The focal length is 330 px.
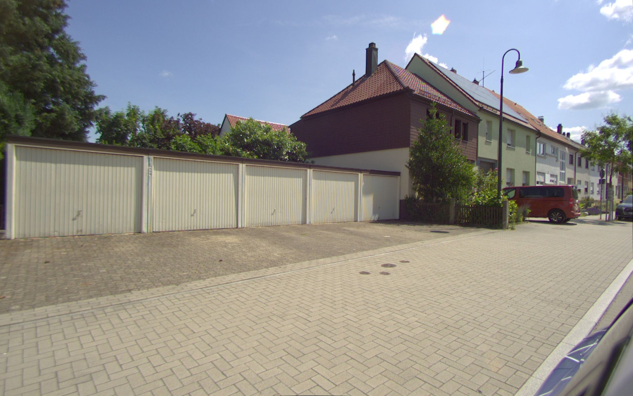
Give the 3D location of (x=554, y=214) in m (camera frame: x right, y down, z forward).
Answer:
(12.21, 0.98, 16.47)

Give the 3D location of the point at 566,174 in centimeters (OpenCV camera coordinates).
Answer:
(2723, -206, 3501)

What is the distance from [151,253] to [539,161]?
32488 mm

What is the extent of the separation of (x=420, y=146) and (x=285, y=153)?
737cm

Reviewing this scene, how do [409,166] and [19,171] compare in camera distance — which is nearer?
[19,171]

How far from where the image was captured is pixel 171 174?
9.92 meters

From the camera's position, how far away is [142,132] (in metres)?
32.2

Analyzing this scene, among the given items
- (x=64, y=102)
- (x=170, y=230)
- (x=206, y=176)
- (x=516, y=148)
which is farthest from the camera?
(x=516, y=148)

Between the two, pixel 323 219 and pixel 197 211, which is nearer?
pixel 197 211

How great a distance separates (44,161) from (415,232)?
10.7 metres

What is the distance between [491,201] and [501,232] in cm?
266

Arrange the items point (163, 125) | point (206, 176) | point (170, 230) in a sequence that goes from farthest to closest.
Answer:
point (163, 125) > point (206, 176) > point (170, 230)

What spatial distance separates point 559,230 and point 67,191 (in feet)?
54.2

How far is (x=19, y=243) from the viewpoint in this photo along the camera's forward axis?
288 inches

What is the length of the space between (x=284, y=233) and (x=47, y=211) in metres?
6.07

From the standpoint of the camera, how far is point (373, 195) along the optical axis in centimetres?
1570

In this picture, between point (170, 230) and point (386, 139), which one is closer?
point (170, 230)

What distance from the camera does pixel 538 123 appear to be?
3011 centimetres

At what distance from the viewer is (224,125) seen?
1356 inches

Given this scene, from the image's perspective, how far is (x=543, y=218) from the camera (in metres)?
18.0

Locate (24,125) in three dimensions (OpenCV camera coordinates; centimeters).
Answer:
(-907, -209, 1032)

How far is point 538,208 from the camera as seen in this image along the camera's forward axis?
16967 mm

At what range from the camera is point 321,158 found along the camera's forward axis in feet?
71.8
